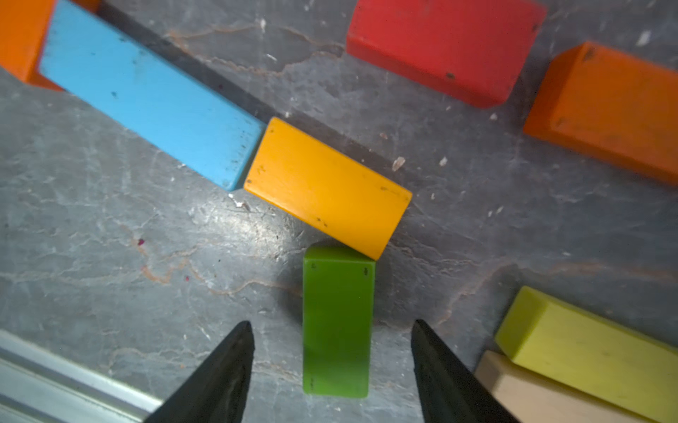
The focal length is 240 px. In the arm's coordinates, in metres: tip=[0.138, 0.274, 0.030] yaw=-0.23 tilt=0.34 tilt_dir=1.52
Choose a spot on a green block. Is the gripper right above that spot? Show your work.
Green block: pixel (337, 269)
Spot straight below the gripper: (335, 335)
Error right in the image: about 0.001 m
Error up in the image: about 0.027 m
Image right, in the arm's axes = (cos(yaw), sin(yaw)) = (cos(-0.23), sin(-0.23)) = (0.974, -0.228)
Image up, in the arm's axes = (-sin(yaw), cos(yaw)) = (0.228, 0.974)
Move = error right * image right + error up * image up = 0.001 * (0.974, -0.228) + 0.027 * (0.228, 0.974) = (0.007, 0.026) m
Target = tip + move = (0.138, 0.274) + (0.007, 0.026) = (0.145, 0.300) m
Length of the move = sqrt(0.007^2 + 0.026^2) = 0.027 m
Lined up (within 0.02 m)? 0.027 >= 0.02, so no
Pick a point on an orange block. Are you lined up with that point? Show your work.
Orange block: pixel (606, 103)
Spot straight below the gripper: (335, 335)
Error right in the image: about 0.094 m
Error up in the image: about 0.085 m
Image right, in the arm's axes = (cos(yaw), sin(yaw)) = (cos(-0.23), sin(-0.23)) = (0.974, -0.228)
Image up, in the arm's axes = (-sin(yaw), cos(yaw)) = (0.228, 0.974)
Move = error right * image right + error up * image up = 0.094 * (0.974, -0.228) + 0.085 * (0.228, 0.974) = (0.111, 0.061) m
Target = tip + move = (0.138, 0.274) + (0.111, 0.061) = (0.249, 0.335) m
Length of the move = sqrt(0.111^2 + 0.061^2) = 0.127 m
Lined up (within 0.02 m)? 0.127 >= 0.02, so no
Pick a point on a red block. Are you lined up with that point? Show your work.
Red block: pixel (457, 46)
Spot straight below the gripper: (335, 335)
Error right in the image: about 0.042 m
Error up in the image: about 0.103 m
Image right, in the arm's axes = (cos(yaw), sin(yaw)) = (cos(-0.23), sin(-0.23)) = (0.974, -0.228)
Image up, in the arm's axes = (-sin(yaw), cos(yaw)) = (0.228, 0.974)
Move = error right * image right + error up * image up = 0.042 * (0.974, -0.228) + 0.103 * (0.228, 0.974) = (0.064, 0.091) m
Target = tip + move = (0.138, 0.274) + (0.064, 0.091) = (0.202, 0.365) m
Length of the move = sqrt(0.064^2 + 0.091^2) = 0.111 m
Lined up (within 0.02 m)? 0.111 >= 0.02, so no
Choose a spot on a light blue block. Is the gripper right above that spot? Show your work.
Light blue block: pixel (95, 60)
Spot straight below the gripper: (335, 335)
Error right in the image: about -0.092 m
Error up in the image: about 0.101 m
Image right, in the arm's axes = (cos(yaw), sin(yaw)) = (cos(-0.23), sin(-0.23)) = (0.974, -0.228)
Image up, in the arm's axes = (-sin(yaw), cos(yaw)) = (0.228, 0.974)
Move = error right * image right + error up * image up = -0.092 * (0.974, -0.228) + 0.101 * (0.228, 0.974) = (-0.067, 0.119) m
Target = tip + move = (0.138, 0.274) + (-0.067, 0.119) = (0.071, 0.393) m
Length of the move = sqrt((-0.067)^2 + 0.119^2) = 0.137 m
Lined up (within 0.02 m)? 0.137 >= 0.02, so no
